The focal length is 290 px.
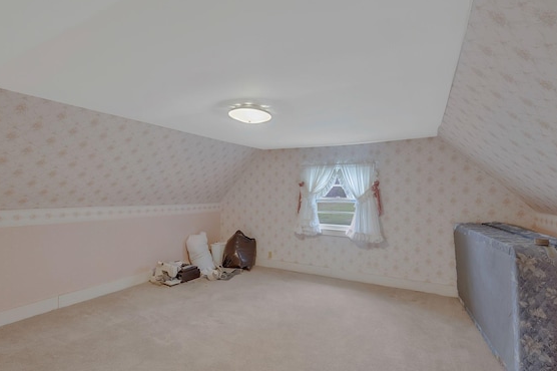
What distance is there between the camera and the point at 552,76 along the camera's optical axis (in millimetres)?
1332

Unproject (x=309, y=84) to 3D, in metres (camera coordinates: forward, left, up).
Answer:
(2.06, -0.21, 0.71)

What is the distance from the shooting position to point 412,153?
4075 mm

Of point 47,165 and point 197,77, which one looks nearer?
point 197,77

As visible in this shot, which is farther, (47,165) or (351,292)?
(351,292)

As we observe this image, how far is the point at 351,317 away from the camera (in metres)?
3.13

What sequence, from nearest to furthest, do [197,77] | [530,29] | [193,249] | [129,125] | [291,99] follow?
[530,29] < [197,77] < [291,99] < [129,125] < [193,249]

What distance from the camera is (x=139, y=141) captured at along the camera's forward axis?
3196mm

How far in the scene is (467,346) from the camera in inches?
102

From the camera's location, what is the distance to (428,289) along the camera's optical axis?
3.94 meters

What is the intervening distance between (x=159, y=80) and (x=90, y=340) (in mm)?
2320

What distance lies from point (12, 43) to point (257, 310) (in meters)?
3.02

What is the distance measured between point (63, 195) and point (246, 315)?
242 centimetres

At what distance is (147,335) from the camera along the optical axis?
2.61 m

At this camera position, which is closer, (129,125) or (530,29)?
(530,29)

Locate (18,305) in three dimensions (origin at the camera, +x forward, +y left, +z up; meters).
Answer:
(2.84, 2.67, -1.23)

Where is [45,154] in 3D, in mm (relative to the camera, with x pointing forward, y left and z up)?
(2614, 2169, 283)

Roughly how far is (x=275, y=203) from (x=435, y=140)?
256cm

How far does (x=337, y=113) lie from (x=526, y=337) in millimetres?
2166

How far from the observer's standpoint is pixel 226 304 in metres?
3.40

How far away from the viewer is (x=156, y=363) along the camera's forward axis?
7.14ft

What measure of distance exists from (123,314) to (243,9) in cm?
319

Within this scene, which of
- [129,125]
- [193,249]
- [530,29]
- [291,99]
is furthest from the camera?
[193,249]
